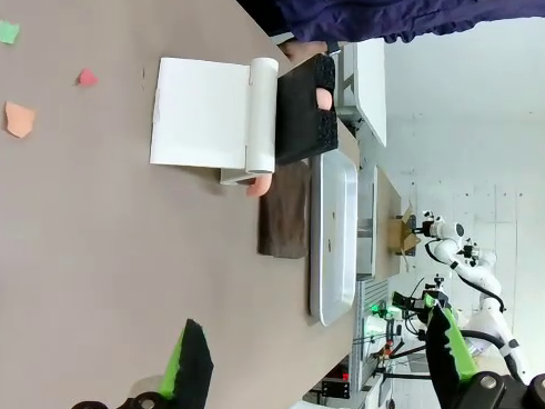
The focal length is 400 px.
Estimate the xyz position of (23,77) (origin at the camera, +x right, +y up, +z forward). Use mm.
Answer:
(-166, 86, 223)

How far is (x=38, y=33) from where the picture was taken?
0.751 ft

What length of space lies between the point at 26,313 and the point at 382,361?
2.67 m

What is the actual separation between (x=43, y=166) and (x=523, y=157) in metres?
4.59

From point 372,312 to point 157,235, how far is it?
7.285 ft

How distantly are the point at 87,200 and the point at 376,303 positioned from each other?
2.40 metres

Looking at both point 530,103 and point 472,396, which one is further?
point 530,103

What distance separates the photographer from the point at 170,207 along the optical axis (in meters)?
0.37

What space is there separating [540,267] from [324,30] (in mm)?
3951

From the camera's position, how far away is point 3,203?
0.21 m

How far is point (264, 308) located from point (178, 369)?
46.3 centimetres

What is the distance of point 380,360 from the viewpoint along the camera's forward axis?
2529 mm

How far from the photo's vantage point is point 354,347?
2118 mm

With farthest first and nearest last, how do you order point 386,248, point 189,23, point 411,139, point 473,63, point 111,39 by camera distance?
point 411,139 > point 473,63 > point 386,248 > point 189,23 > point 111,39

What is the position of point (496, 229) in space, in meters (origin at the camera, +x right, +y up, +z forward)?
(2.355, -0.245, 3.759)

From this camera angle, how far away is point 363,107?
4.282 feet

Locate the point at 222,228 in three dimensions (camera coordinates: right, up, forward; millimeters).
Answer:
(-58, -27, 460)

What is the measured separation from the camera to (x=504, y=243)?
12.091ft

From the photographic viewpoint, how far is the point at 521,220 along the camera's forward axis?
3650mm

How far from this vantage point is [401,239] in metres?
2.72

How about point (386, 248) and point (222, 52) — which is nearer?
point (222, 52)

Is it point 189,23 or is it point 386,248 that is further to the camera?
point 386,248

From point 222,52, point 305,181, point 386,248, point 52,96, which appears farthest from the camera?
point 386,248
